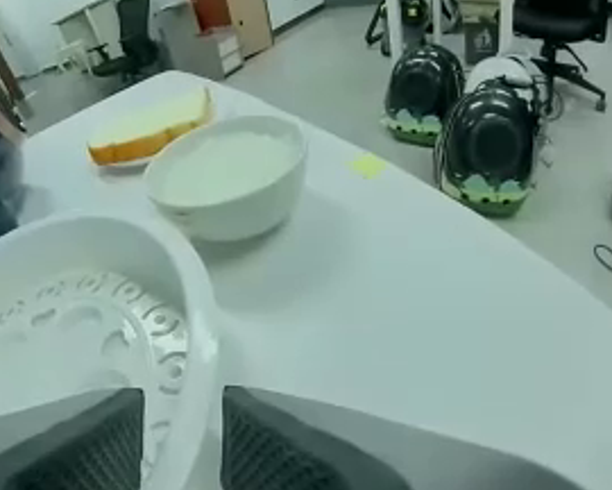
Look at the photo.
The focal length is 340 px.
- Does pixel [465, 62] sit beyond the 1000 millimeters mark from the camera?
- Yes
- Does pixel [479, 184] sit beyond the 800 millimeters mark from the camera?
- Yes
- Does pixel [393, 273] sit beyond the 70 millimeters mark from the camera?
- Yes
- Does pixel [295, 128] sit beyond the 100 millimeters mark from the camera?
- Yes
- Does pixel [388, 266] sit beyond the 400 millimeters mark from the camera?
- No
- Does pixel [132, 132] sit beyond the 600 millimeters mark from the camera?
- No
